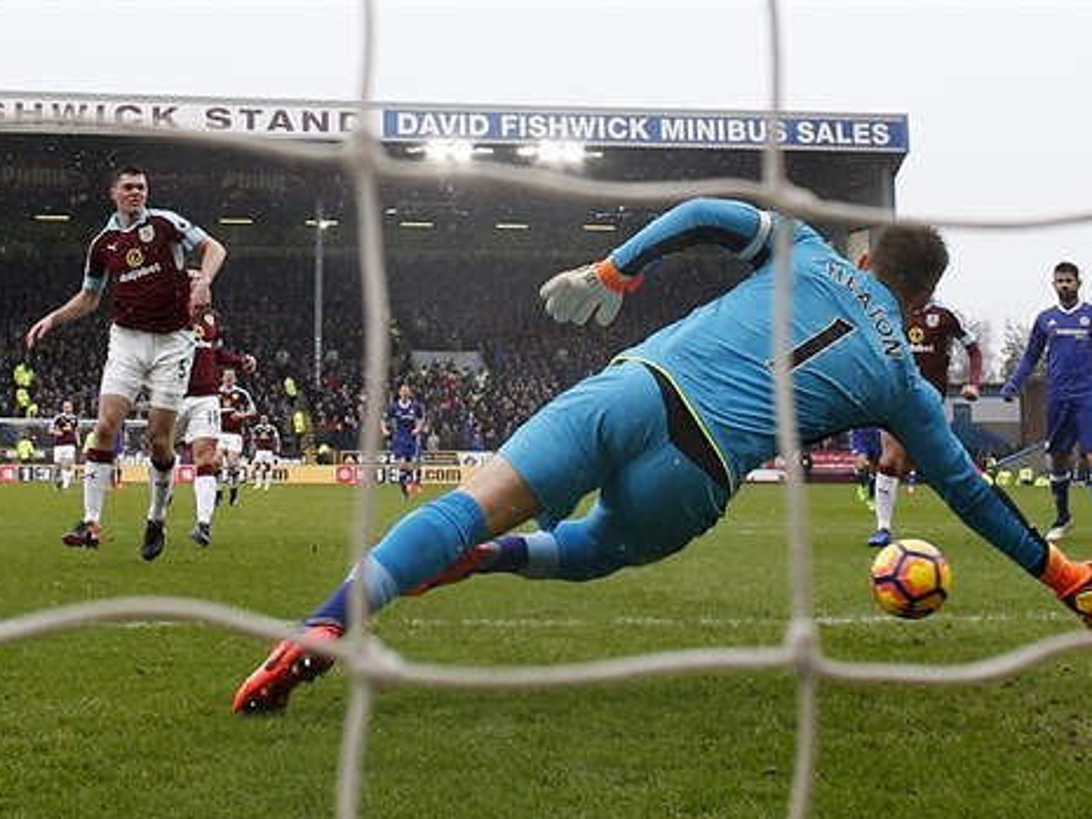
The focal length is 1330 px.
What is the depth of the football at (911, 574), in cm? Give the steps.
Edge pixels: (871, 578), (952, 578)
Actual size ≈ 20.4 cm
Size in pixels = 952 - 871 = 81 px
Depth = focal length × actual size / size in pixels = 1330 × 20.4 / 81 = 335.0 cm
